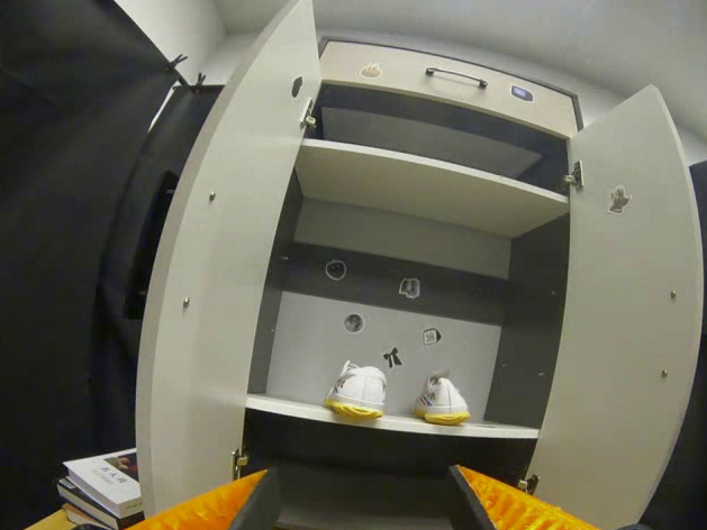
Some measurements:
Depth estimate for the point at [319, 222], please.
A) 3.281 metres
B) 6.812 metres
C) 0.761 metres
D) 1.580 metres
C

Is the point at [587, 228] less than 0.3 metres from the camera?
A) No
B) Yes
A

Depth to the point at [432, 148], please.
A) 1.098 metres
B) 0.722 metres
B

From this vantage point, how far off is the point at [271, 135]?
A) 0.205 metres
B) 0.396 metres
B

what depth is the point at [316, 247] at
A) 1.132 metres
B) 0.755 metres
B

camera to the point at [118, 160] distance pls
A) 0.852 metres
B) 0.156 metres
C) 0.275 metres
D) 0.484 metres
A

